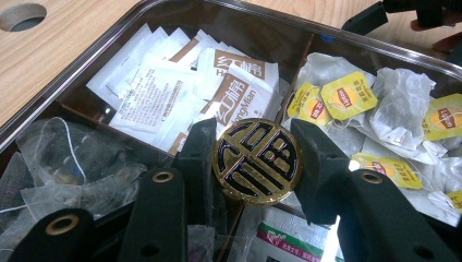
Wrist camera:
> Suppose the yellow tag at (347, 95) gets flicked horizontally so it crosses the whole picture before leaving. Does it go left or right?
Left.
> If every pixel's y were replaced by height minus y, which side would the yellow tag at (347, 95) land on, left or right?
Right.
